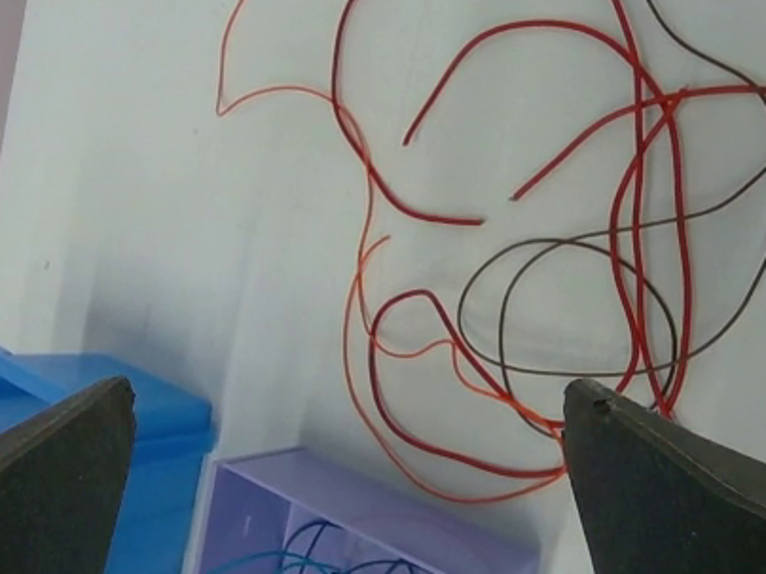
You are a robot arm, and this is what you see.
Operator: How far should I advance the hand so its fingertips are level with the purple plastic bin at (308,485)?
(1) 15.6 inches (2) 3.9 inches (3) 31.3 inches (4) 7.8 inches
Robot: 2
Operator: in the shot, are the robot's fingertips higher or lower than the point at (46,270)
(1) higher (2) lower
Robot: 2
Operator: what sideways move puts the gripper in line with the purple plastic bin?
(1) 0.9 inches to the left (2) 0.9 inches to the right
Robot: 1
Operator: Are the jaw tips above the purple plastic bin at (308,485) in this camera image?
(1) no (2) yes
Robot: 2
